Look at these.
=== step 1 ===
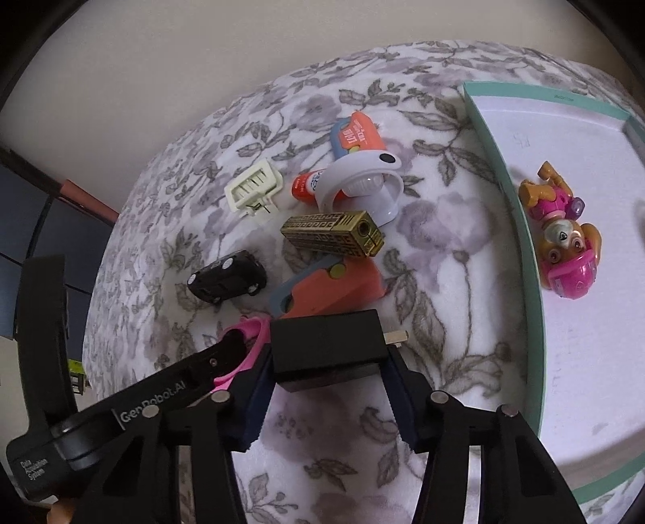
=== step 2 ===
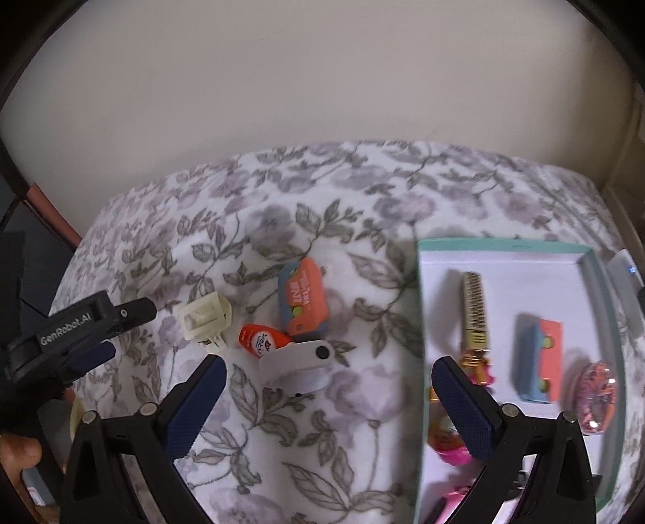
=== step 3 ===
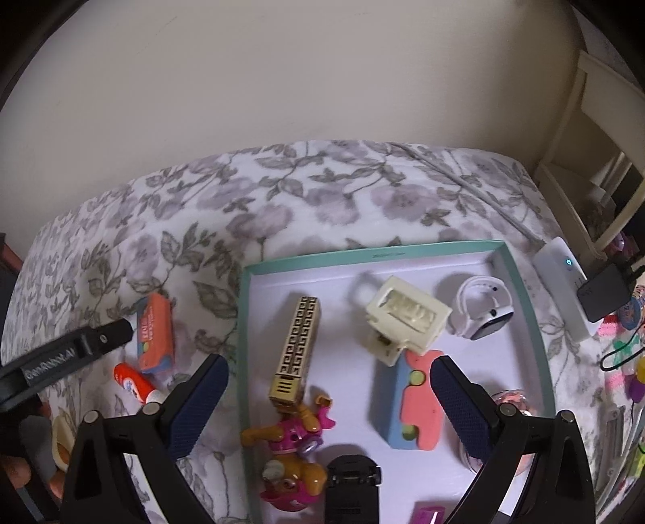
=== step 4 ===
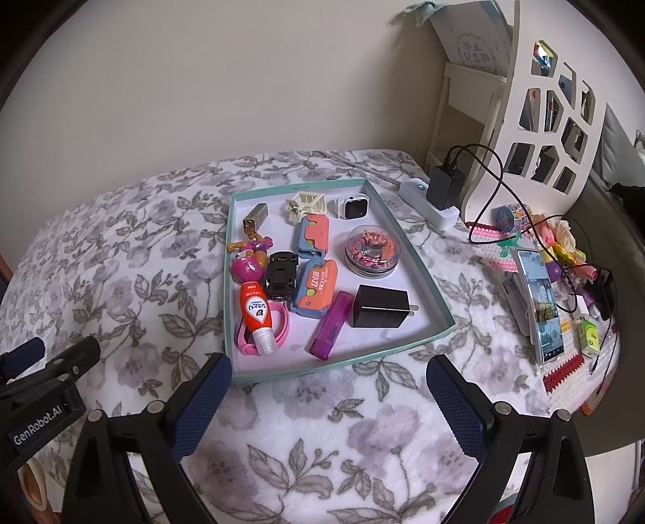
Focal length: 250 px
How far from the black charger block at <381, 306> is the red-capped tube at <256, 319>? 116 millimetres
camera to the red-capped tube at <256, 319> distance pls 218 millimetres
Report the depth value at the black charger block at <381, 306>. 230 millimetres
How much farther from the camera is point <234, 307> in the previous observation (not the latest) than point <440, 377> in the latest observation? 108 millimetres
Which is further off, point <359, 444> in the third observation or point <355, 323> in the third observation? point <355, 323> in the third observation
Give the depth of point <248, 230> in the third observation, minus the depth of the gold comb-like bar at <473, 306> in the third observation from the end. 79 millimetres
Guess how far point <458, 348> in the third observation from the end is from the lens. 174 millimetres
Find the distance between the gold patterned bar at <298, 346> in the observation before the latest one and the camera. 146 millimetres
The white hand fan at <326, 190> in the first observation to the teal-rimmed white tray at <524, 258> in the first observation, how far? 115 millimetres
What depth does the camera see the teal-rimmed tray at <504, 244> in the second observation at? 185 millimetres
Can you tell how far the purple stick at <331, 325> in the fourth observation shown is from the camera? 248 millimetres
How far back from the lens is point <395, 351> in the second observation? 187 millimetres
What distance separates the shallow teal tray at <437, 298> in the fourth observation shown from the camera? 258 millimetres
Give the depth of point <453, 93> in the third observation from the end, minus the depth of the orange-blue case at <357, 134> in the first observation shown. 80 millimetres
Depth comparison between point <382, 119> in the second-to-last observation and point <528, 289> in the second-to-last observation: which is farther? point <382, 119> in the second-to-last observation
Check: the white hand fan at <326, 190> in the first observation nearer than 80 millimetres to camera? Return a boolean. false
